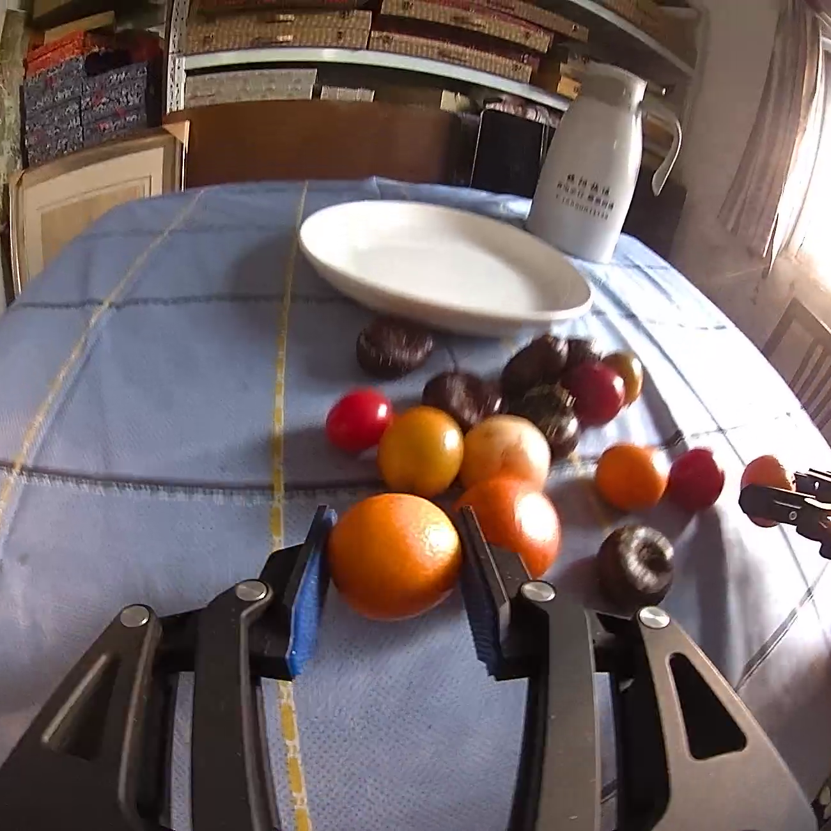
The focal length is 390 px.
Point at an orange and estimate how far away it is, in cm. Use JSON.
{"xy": [394, 555], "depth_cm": 9.3}
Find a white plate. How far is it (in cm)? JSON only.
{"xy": [444, 269], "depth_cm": 34.1}
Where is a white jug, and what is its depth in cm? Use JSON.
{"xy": [588, 186], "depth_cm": 40.0}
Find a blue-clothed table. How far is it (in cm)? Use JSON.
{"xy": [131, 397], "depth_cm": 19.0}
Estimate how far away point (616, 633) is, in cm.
6.6
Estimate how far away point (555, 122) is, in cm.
102.9
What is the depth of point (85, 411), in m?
0.176
